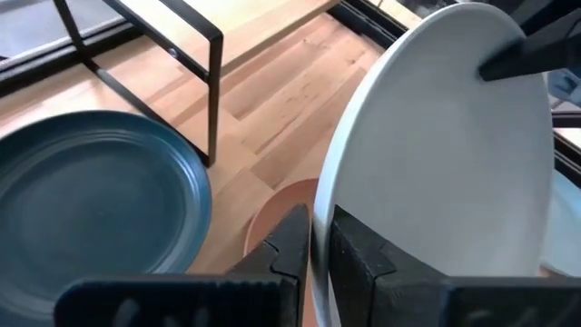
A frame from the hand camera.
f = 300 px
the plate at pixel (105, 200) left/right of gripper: left
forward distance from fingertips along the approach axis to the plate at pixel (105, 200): 0.150 metres
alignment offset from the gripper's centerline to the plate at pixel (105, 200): left by 0.187 metres, down by 0.069 metres
